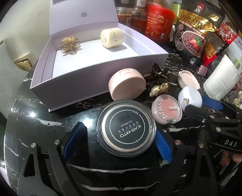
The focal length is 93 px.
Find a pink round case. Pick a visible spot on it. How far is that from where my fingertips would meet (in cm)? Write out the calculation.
Where the fingertips would meet: pixel (118, 121), depth ≈ 13.1 cm
Pink round case: pixel (127, 84), depth ≈ 10.9 cm
Forward = object depth − fingertip depth = 10.9 − 13.1 = -2.2 cm
Right of the fingertips ≈ 1.1 cm
Down from the fingertips ≈ -5.0 cm
Total distance = √(forward² + right² + down²) = √((-2.2)² + 1.1² + (-5.0)²) = 5.6 cm
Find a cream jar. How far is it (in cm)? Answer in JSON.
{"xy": [112, 37], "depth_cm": 19.1}
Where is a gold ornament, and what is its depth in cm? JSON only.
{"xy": [69, 44], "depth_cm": 19.1}
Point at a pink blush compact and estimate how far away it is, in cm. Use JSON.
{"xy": [166, 109], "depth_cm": 12.9}
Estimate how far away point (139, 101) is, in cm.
14.5
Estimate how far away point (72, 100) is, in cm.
12.8
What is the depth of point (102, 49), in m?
0.222
